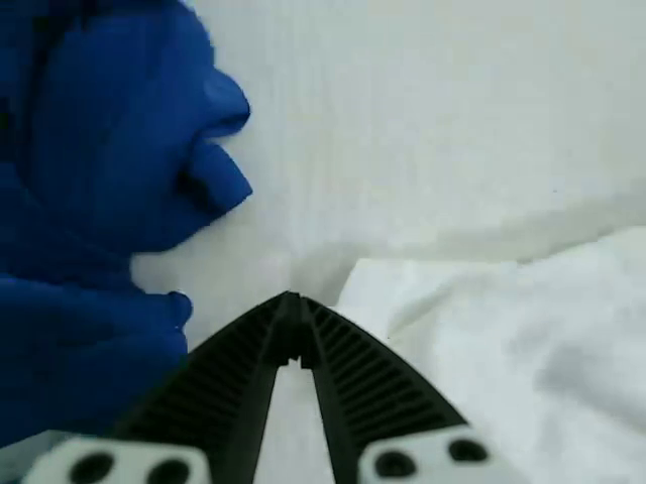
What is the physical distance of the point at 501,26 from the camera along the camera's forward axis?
14.6cm

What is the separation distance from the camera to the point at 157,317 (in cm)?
14.8

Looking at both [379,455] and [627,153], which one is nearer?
[379,455]

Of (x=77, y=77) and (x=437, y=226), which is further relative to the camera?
(x=437, y=226)

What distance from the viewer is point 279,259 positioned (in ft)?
0.538

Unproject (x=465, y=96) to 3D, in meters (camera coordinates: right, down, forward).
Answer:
(0.047, -0.048, 0.150)

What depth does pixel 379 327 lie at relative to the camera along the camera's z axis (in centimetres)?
16.5

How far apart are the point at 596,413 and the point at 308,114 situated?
148mm

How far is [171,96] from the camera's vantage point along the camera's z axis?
5.21 inches

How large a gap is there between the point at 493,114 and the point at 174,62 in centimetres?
10.1

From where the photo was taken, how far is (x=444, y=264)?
0.522 ft

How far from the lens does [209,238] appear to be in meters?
0.165

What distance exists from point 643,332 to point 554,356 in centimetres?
3.1

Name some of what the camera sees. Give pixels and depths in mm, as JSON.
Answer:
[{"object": "crumpled blue shirt", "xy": [92, 183], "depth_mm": 137}]

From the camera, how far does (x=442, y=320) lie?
0.163 m

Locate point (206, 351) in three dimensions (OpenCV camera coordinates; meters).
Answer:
(-0.026, 0.024, 0.101)

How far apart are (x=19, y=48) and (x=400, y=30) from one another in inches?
4.38
